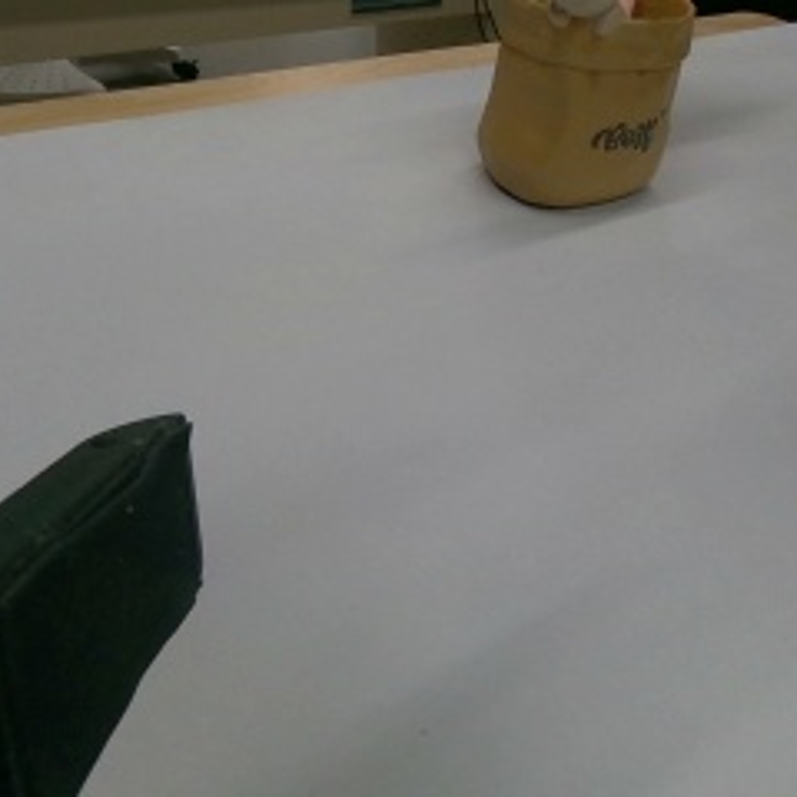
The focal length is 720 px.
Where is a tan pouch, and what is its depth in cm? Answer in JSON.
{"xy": [576, 124], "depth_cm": 29.0}
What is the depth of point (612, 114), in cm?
29.1
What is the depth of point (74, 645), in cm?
6.5
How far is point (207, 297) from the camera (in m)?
0.254
